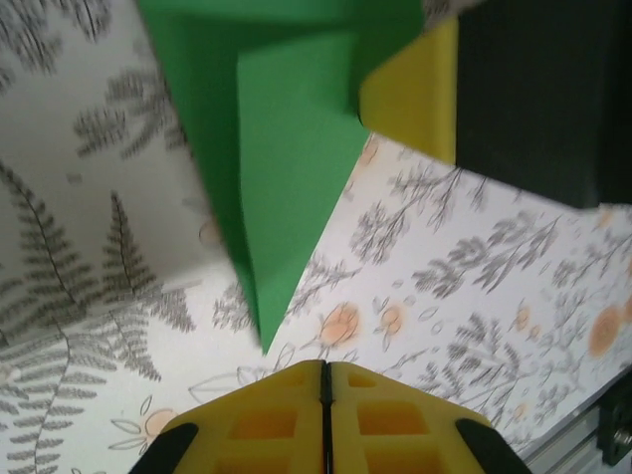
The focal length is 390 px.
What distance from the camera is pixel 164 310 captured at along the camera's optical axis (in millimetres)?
123

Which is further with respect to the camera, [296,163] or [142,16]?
[296,163]

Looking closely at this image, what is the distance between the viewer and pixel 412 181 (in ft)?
0.525

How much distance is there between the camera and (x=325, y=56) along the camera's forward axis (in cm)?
12.6

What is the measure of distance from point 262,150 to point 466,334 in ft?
0.473

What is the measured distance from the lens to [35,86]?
3.79 inches

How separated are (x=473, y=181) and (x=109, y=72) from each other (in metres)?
0.149

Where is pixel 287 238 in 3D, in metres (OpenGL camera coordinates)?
(-0.010, -0.001, -0.135)

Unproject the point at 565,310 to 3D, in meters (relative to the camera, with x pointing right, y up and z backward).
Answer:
(0.158, -0.046, -0.242)

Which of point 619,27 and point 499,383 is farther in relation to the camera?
point 499,383

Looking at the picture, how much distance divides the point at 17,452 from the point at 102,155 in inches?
3.51

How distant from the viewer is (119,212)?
0.111m

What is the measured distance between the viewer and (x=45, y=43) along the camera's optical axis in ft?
0.312

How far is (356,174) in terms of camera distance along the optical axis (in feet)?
0.481

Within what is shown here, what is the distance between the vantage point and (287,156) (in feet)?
0.414

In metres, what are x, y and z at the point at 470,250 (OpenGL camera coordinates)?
(0.075, -0.006, -0.186)

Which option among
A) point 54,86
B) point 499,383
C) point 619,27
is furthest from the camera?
point 499,383

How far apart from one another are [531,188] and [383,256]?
0.077 m

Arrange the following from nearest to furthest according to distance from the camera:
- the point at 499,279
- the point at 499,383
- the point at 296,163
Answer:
the point at 296,163, the point at 499,279, the point at 499,383

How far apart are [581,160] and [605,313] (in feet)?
0.806

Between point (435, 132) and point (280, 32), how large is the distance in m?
0.060

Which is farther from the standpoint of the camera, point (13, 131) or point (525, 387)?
point (525, 387)

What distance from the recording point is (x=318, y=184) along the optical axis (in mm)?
136
